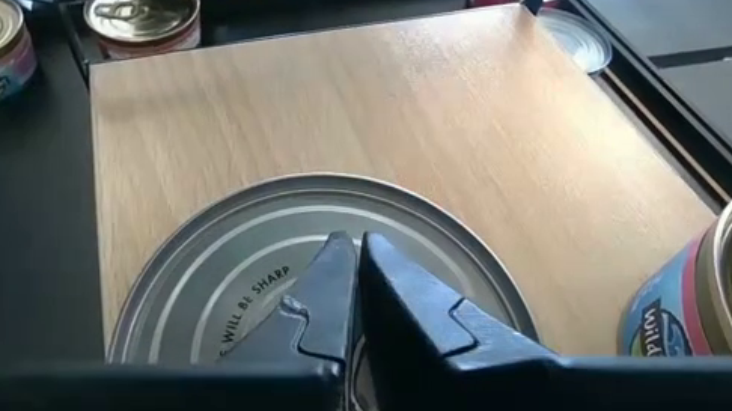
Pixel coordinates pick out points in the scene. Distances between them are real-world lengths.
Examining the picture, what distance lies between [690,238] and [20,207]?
13.00 inches

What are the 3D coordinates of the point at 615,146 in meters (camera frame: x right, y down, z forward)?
(0.086, -0.021, 0.177)

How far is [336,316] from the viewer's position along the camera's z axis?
2.74 inches

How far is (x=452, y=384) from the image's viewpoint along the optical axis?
0.06 m

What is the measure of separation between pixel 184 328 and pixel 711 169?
15.88 inches

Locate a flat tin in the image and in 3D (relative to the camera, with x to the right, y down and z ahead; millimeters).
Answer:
(217,273), at (-36, 16, 117)

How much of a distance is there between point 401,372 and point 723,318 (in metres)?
0.07

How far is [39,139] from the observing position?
11.92 inches

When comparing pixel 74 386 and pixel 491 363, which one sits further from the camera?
pixel 491 363

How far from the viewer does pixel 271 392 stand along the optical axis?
3.4cm

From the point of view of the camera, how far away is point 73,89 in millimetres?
328

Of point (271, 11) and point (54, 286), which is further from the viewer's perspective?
point (271, 11)

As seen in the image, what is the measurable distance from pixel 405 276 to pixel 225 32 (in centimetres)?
35.9

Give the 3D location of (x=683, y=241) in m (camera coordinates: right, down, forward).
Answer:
(0.098, 0.011, 0.161)

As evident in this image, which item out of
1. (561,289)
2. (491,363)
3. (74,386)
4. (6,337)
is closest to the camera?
(74,386)

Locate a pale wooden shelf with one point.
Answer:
[443,107]

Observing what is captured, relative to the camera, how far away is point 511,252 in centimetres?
14.9

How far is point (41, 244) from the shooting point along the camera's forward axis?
0.27 meters

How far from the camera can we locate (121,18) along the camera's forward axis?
337 mm
